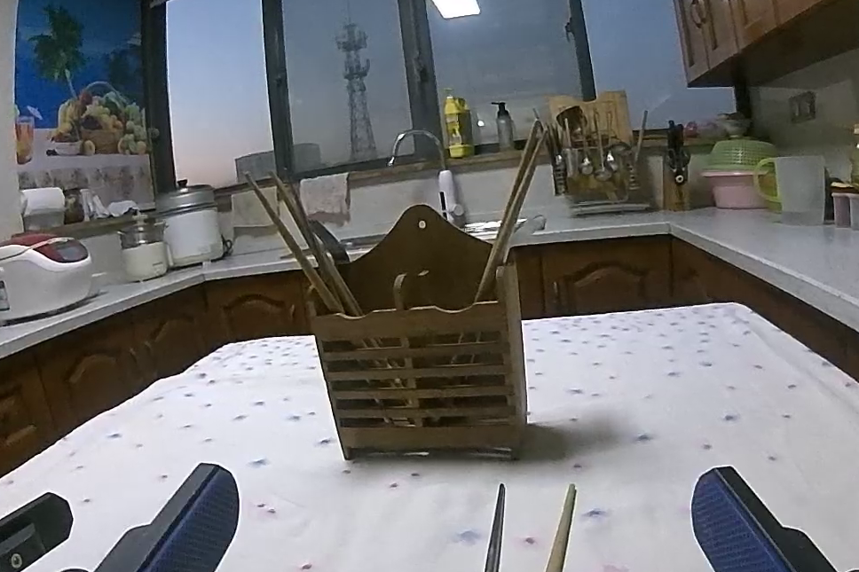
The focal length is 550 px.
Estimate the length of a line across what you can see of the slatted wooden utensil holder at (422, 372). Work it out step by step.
True span ≈ 18.8 cm
Edges: (410, 209), (423, 451)
Apparent span = √((423 - 410)² + (451 - 209)²) = 242 px
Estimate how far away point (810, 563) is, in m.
0.067
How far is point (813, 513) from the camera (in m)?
0.245
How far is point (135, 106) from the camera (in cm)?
210.3
